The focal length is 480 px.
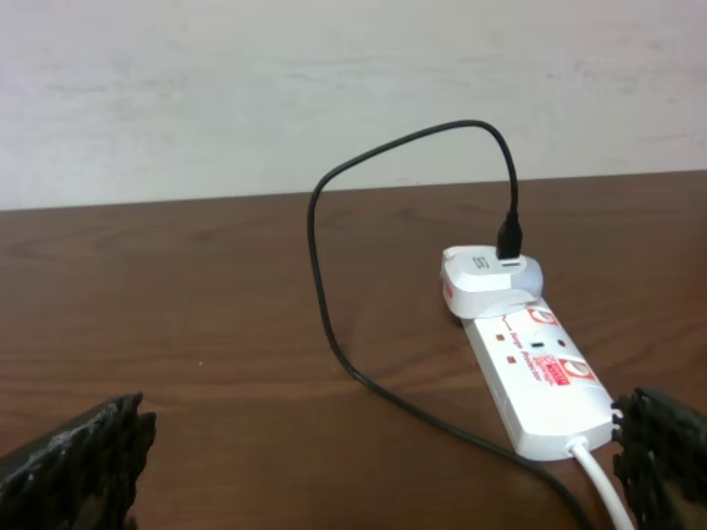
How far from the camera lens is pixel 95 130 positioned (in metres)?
0.57

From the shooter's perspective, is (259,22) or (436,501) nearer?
(436,501)

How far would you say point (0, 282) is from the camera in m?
0.48

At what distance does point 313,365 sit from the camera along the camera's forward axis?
0.34 metres

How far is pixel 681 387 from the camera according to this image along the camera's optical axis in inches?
12.00

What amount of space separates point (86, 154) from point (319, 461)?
49.1 cm

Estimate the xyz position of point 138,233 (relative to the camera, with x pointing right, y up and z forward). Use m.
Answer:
(-0.243, 0.035, 0.551)

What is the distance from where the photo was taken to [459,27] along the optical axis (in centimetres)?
53.0

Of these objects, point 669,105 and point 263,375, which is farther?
point 669,105

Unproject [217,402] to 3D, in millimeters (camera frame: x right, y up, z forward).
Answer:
(-90, -91, 321)

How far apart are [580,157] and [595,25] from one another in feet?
0.52

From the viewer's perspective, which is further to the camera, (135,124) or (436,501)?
(135,124)

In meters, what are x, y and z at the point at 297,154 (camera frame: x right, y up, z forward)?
(-0.068, 0.137, 0.594)

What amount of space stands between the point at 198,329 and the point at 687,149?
649mm

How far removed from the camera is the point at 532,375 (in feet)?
0.95

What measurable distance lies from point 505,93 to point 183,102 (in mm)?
379

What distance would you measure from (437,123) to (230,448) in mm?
446

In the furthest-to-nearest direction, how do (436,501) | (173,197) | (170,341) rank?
(173,197) → (170,341) → (436,501)

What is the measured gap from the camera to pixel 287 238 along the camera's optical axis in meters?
0.52

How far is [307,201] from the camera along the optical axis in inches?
23.35

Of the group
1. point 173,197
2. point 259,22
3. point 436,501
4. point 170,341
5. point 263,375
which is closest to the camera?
point 436,501

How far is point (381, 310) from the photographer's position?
39.3cm

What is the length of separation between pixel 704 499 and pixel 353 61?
54.8cm
